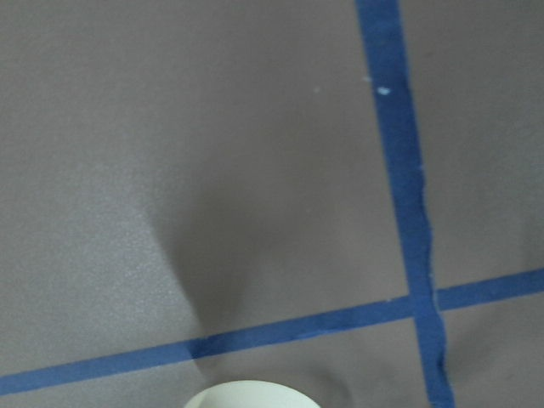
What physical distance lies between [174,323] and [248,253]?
45 mm

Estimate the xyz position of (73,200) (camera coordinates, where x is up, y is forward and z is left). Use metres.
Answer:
(0.002, 0.141, 0.071)

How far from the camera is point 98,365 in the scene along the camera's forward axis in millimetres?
169

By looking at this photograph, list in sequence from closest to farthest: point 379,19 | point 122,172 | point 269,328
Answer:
point 379,19
point 122,172
point 269,328

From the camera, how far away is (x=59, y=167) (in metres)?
0.137

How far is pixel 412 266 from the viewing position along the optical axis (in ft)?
0.480

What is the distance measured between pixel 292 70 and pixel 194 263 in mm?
79

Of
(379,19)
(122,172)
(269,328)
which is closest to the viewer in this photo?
(379,19)

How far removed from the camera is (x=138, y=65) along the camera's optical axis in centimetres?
12.2

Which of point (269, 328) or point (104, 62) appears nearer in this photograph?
point (104, 62)

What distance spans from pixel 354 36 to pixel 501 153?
63 mm

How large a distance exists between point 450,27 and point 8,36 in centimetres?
13.2

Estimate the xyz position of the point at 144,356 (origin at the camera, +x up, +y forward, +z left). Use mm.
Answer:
(-64, 167, 54)

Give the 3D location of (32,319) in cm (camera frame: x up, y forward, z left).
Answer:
(-4.7, 16.3, 9.9)

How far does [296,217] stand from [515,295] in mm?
88

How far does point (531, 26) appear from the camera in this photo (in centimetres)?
11.4

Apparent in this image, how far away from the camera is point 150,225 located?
0.145 meters

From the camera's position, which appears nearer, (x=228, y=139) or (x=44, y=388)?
(x=228, y=139)

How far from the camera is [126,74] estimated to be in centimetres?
12.3

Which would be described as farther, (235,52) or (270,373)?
(270,373)

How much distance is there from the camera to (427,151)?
13.1 centimetres

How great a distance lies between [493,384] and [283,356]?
88 mm

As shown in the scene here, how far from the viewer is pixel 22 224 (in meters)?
0.146
